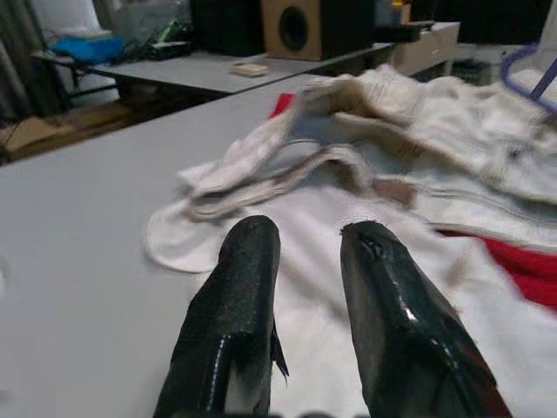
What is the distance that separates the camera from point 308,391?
17.8 cm

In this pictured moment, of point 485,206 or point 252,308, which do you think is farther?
point 485,206

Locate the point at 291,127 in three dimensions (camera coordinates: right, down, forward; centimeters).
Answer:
(0.8, -7.1, 30.6)

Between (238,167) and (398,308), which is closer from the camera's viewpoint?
(398,308)

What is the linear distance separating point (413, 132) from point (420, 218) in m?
0.068

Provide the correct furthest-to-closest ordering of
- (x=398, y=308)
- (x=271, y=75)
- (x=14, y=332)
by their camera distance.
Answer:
(x=271, y=75) > (x=14, y=332) > (x=398, y=308)

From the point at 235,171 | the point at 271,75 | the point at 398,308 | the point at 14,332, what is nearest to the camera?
the point at 398,308

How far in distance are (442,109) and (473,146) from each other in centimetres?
6.1

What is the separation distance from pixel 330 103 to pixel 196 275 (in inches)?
6.77

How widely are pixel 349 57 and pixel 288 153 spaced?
0.784m

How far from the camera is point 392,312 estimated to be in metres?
0.063

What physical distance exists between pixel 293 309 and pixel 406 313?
0.550ft

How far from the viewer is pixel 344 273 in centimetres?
9.8

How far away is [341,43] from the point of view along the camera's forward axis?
0.961 m

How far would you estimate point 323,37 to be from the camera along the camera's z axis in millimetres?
907

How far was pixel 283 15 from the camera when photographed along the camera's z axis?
37.77 inches

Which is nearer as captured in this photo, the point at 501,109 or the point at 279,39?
the point at 501,109

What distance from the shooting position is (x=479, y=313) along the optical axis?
182 millimetres

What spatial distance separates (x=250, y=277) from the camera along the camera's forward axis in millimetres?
69

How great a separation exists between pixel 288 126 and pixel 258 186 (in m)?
0.057

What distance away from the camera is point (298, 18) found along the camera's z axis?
93.0cm

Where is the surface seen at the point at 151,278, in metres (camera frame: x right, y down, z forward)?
(-0.099, 0.051, 0.271)

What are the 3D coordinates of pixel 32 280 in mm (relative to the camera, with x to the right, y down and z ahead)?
(-196, 55, 280)
